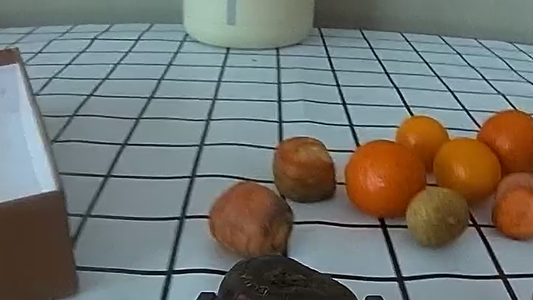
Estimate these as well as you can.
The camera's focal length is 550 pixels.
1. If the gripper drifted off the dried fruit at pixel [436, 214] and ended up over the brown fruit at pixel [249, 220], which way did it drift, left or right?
Left.
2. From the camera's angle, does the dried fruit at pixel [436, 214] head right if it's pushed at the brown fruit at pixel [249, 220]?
No.
